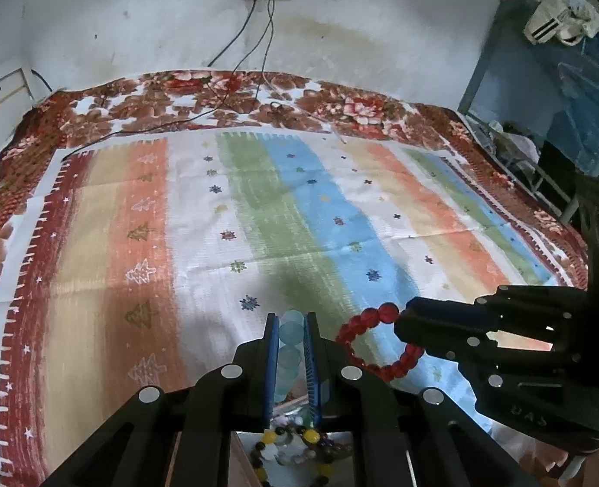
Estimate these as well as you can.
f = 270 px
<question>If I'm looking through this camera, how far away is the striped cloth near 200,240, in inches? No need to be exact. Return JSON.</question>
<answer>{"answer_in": 14}</answer>
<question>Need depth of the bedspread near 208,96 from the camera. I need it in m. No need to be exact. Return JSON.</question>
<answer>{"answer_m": 0.74}</answer>
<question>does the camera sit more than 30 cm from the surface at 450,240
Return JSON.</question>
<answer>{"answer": true}</answer>
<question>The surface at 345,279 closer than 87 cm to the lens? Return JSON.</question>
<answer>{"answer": true}</answer>
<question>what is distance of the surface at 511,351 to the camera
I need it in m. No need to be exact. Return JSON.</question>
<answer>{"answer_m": 0.09}</answer>
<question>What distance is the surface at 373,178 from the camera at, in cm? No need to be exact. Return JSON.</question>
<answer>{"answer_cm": 61}</answer>
